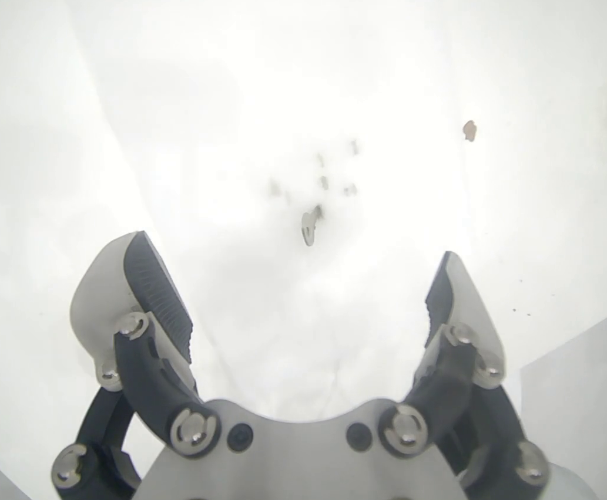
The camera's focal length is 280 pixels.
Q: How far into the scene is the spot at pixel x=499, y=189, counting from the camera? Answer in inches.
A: 8.2 in
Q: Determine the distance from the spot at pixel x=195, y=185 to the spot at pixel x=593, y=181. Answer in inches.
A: 12.9 in
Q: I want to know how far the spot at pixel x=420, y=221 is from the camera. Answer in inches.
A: 7.9 in
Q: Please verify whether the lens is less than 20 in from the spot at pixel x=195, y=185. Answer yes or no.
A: yes
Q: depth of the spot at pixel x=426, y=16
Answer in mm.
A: 160 mm
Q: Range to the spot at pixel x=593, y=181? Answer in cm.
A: 22.7 cm
